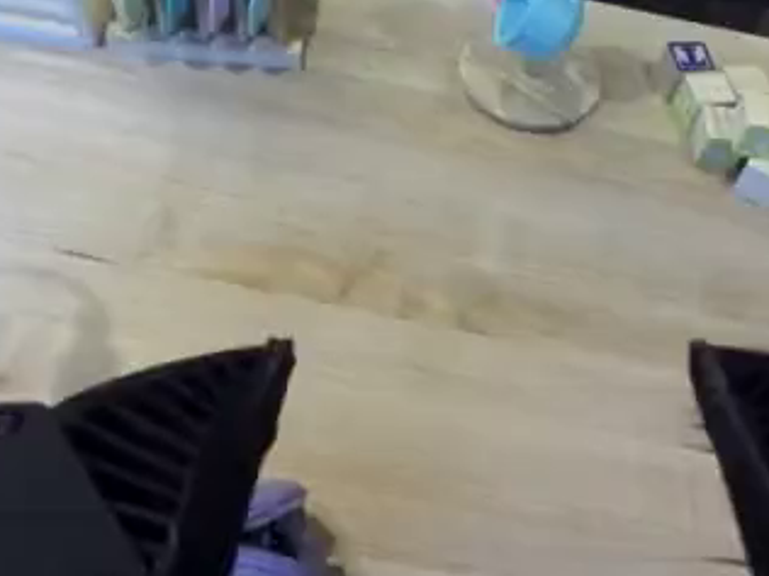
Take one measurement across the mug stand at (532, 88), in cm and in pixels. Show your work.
True size ≈ 9.7 cm
Opposite edges: (461, 80), (598, 96)
Apparent size = sqrt((598 - 461)^2 + (96 - 80)^2) = 138 px
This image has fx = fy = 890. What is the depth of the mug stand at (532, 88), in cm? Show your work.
Depth = focal length * true size / apparent size = 890 * 9.7 / 138 = 62.6 cm
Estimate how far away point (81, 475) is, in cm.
12.8
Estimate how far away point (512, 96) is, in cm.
61.3
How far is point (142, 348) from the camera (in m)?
0.481
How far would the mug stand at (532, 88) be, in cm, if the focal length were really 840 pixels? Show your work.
Depth = focal length * true size / apparent size = 840 * 9.7 / 138 = 59.0 cm
